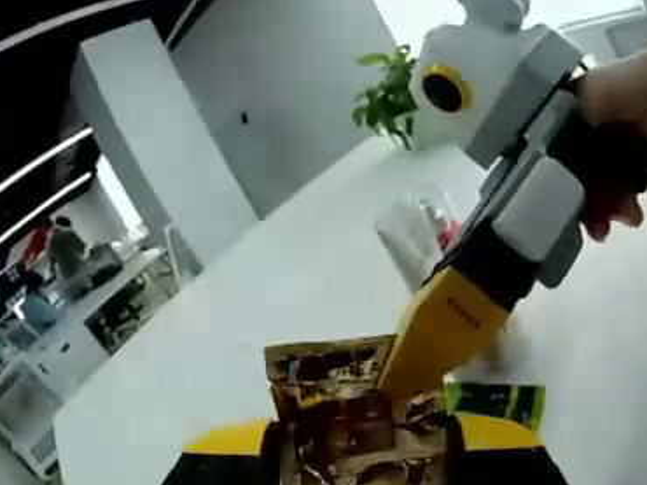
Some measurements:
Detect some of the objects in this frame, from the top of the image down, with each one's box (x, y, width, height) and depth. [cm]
- green potted plant: [351, 46, 67, 105], 108.7 cm
- clear plastic bag: [374, 186, 86, 106], 26.9 cm

